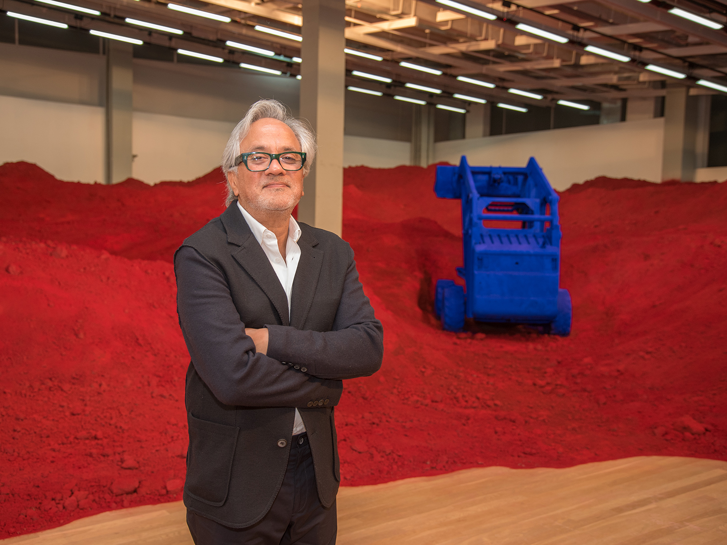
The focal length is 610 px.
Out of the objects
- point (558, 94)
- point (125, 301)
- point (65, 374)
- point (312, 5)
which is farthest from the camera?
point (558, 94)

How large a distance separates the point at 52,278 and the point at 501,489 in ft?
15.2

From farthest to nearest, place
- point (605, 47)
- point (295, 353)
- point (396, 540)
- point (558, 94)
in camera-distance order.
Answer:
point (558, 94), point (605, 47), point (396, 540), point (295, 353)

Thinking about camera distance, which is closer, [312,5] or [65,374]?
[65,374]

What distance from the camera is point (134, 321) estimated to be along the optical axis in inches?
230

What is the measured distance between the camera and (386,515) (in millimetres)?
3562

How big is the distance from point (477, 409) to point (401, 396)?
75cm

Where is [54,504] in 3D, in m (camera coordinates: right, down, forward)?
(-1.81, 1.36, 3.58)

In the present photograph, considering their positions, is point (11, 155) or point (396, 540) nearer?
point (396, 540)

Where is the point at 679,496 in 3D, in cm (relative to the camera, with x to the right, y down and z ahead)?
(195, 139, 383)

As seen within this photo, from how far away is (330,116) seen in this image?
850cm

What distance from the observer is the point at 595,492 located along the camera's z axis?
3923 millimetres

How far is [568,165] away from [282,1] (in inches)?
449

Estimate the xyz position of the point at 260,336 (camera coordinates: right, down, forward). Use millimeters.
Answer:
(-295, 184, 1754)

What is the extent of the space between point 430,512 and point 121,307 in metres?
3.79

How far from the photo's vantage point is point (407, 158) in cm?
2230

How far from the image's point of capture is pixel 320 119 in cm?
839

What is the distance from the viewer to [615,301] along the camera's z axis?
9447 millimetres

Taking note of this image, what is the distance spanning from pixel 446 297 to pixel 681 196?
8.79 m

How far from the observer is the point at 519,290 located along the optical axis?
311 inches

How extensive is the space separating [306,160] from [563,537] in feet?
8.24

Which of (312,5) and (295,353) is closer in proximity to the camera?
(295,353)

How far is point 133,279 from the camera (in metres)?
6.54
